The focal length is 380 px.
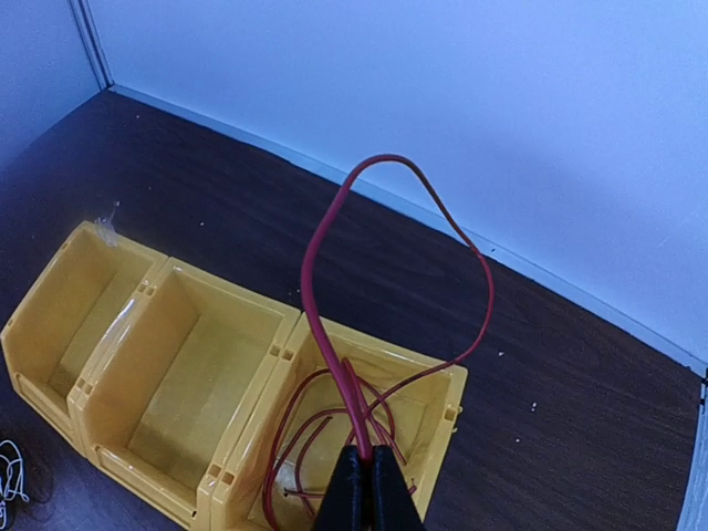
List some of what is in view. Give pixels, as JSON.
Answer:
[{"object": "red cable", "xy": [306, 290]}]

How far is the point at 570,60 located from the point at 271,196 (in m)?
0.338

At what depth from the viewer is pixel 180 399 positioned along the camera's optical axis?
0.282m

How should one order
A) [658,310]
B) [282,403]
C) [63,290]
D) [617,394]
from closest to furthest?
[282,403], [63,290], [617,394], [658,310]

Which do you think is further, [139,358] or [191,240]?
[191,240]

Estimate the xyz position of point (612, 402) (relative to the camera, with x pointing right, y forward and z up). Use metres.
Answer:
(0.249, 0.294, -0.137)

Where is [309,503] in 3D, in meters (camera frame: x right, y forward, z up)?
(-0.038, 0.244, -0.183)

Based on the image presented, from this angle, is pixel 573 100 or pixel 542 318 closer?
pixel 573 100

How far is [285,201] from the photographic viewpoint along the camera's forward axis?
0.419 m

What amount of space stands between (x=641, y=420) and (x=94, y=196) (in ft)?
2.314

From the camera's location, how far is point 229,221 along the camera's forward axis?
0.399m

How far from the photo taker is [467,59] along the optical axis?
0.919 feet

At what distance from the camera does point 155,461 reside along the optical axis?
0.249 meters

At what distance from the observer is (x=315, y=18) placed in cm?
32.3

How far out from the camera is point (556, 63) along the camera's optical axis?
239 millimetres

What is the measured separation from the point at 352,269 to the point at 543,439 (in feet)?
0.798

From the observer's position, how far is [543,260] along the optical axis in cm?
39.0

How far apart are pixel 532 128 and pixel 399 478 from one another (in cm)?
31.0
